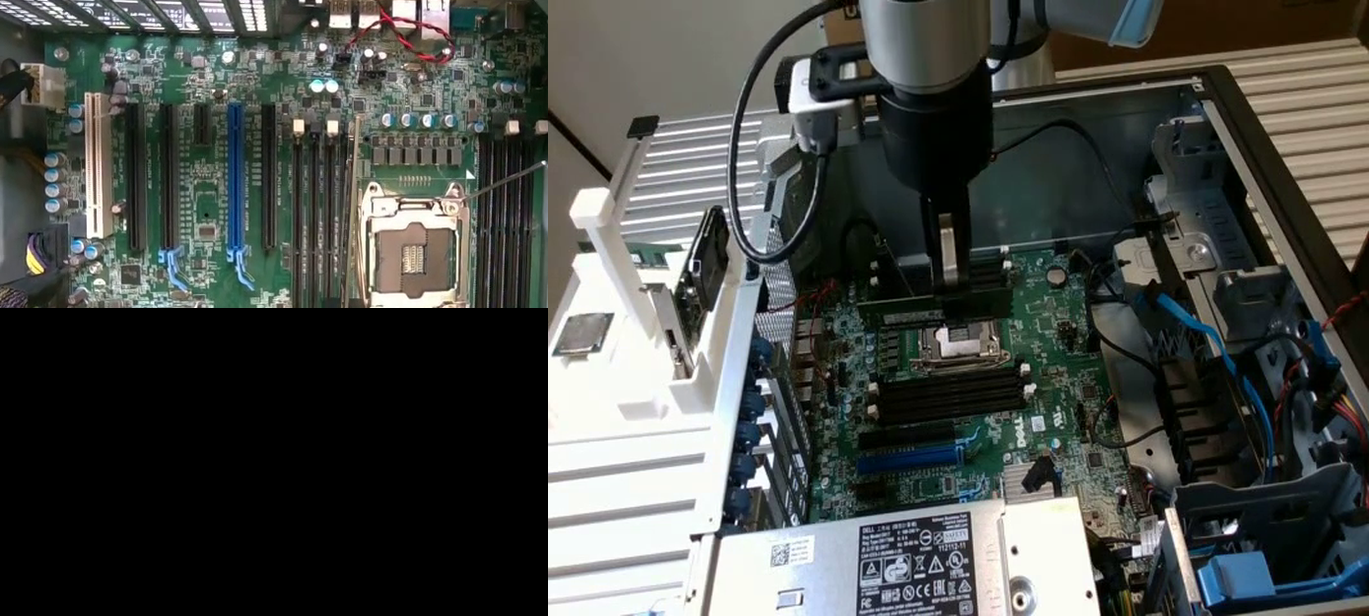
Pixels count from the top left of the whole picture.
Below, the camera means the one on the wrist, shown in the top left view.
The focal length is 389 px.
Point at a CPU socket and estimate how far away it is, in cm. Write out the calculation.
Position in the image: (413, 258)
Endpoints: (357, 256), (469, 258)
Apparent size = √((469 − 357)² + (258 − 256)²) = 112 px
True size ≈ 7.8 cm
Depth = focal length × true size ÷ apparent size = 389 × 7.8 ÷ 112 = 27.1 cm
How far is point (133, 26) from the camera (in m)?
0.228
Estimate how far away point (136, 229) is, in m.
0.236
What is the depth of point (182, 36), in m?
0.243
